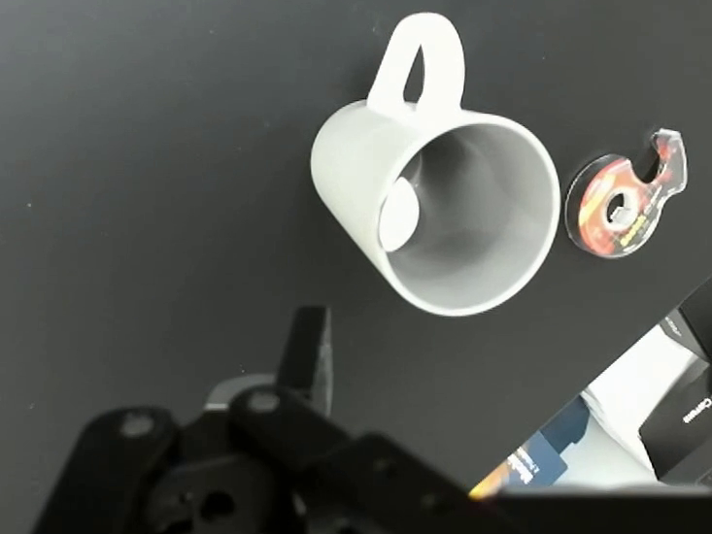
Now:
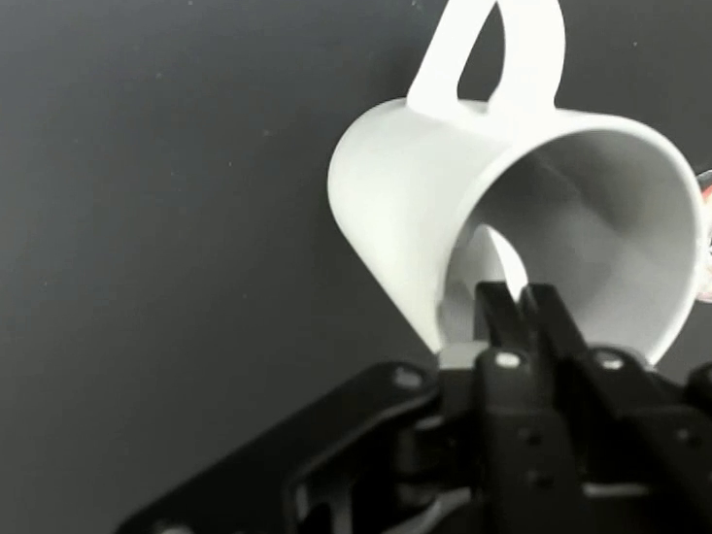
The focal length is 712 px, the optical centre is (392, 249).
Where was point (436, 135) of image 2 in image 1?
[383, 126]
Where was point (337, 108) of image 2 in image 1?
[318, 104]
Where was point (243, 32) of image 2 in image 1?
[249, 51]
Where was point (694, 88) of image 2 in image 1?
[591, 91]
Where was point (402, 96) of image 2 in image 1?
[364, 99]
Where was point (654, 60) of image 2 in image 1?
[559, 70]
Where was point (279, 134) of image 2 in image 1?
[274, 125]
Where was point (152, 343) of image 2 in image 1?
[180, 279]
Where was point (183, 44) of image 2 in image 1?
[205, 59]
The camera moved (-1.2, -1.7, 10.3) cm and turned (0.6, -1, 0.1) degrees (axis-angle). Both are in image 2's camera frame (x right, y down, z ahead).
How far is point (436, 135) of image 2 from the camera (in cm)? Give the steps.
Match in image 1: (383, 126)
Lens distortion: small
Corrected for the turn = (383, 126) rotated by (-0.6, 1, -0.1) degrees = (395, 134)
Parallax in x = 395 - 436 = -41 px
Pixels from centre = 395 - 392 = 3 px
Depth = (focal length * move right - pixels from centre * move ahead) / parallax = (712 * (-1.2) - 3 * 10.3) / (-41) = (-854.4 - 30.9) / (-41) = -885.3 / (-41) = 21.6 cm
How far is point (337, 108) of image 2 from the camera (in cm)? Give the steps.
Match in image 1: (318, 104)
Lens distortion: small
Corrected for the turn = (318, 104) rotated by (-0.6, 1, -0.1) degrees = (330, 112)
Parallax in x = 330 - 337 = -7 px, too small to triangulate
Depth ≈ 28.4 cm
